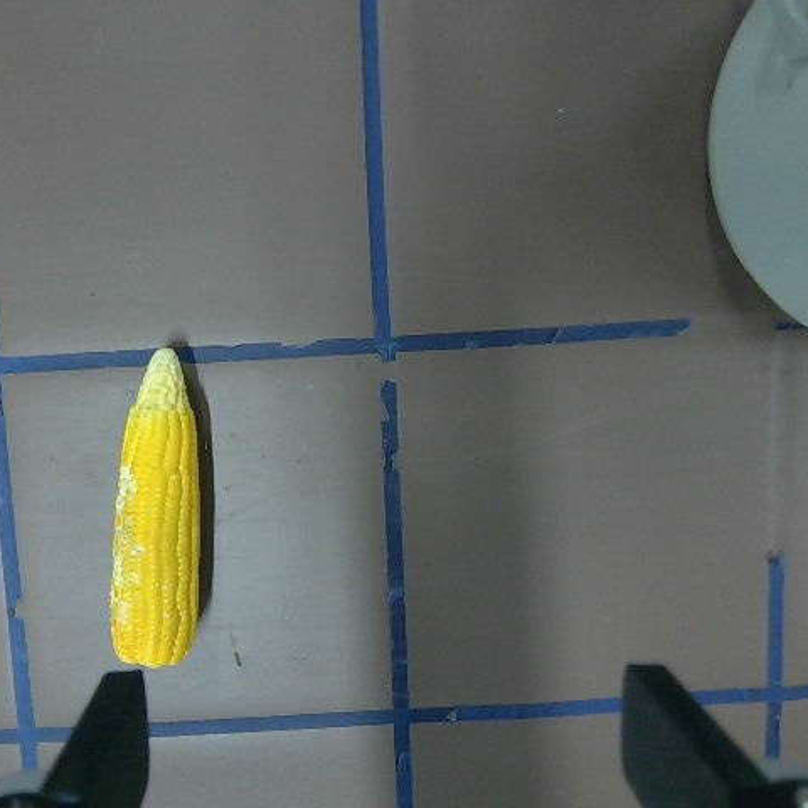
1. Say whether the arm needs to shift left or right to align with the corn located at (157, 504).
left
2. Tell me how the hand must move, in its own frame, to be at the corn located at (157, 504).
105 mm left, 29 mm down, 279 mm forward
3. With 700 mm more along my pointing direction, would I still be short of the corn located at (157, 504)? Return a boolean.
false
